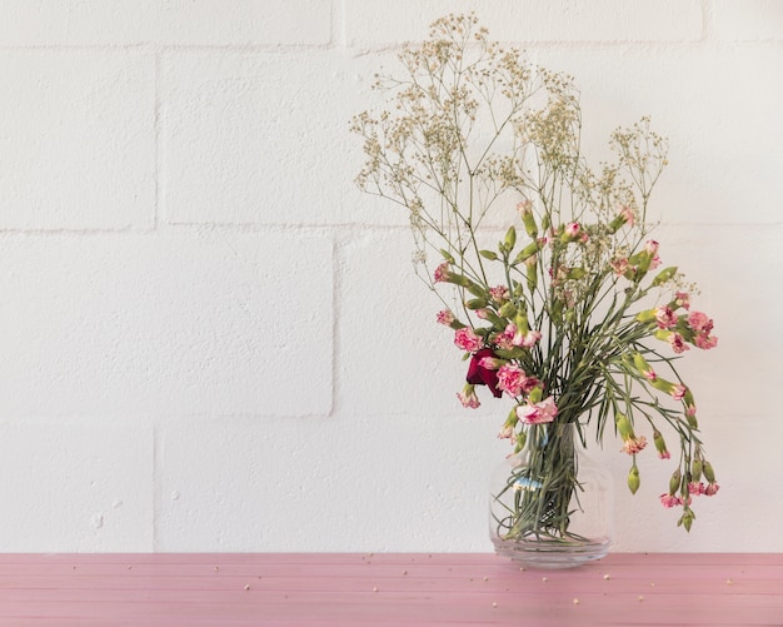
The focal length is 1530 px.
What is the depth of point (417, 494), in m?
1.66
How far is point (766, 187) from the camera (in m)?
1.66
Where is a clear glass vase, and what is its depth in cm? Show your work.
Location: (552, 501)
Opposite edges: (550, 567), (552, 423)
Size in the image = √((552 − 550)² + (567 − 423)²) = 144 px
Real size ≈ 14.5 cm
Depth = focal length × real size ÷ size in the image = 1530 × 14.5 ÷ 144 = 154.1 cm
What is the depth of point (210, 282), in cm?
166.9
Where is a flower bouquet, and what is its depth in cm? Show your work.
Location: (539, 270)
Opposite edges: (438, 23), (682, 526)
Size in the image = √((682 − 438)² + (526 − 23)²) = 559 px
Real size ≈ 58.1 cm
Depth = focal length × real size ÷ size in the image = 1530 × 58.1 ÷ 559 = 159.0 cm
